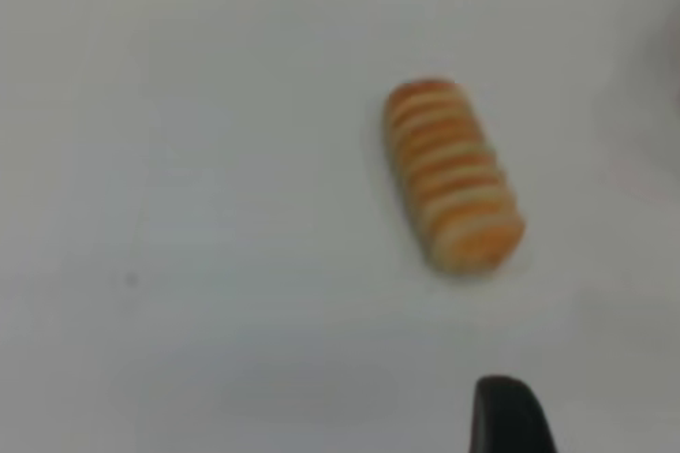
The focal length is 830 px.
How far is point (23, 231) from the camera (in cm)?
53.5
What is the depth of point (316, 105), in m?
0.598
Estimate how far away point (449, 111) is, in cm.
54.4
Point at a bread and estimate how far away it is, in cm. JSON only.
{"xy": [452, 175], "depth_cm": 51.7}
